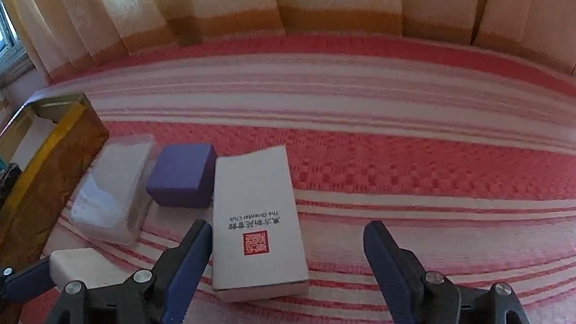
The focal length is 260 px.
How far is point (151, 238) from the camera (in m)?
0.139
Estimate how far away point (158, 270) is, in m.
0.075
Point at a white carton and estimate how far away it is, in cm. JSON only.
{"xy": [258, 224], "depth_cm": 11.2}
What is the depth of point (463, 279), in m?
0.101
